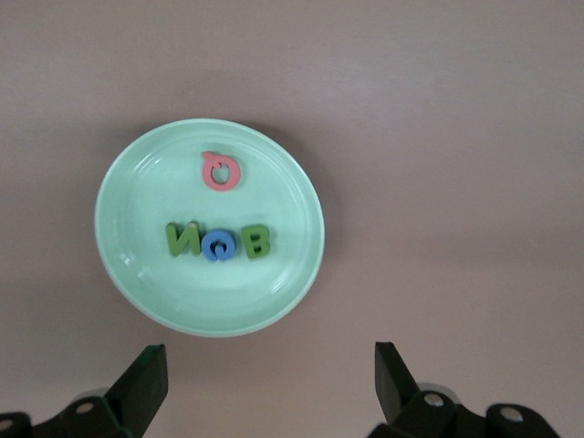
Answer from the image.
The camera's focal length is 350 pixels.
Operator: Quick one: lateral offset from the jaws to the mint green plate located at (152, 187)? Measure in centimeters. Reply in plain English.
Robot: Estimate: 11.3 centimeters left.
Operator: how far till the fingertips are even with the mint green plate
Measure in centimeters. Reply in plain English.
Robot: The mint green plate is 15.9 centimeters ahead.
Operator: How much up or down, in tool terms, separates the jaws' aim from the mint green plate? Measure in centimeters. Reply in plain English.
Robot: Roughly 7.1 centimeters up.
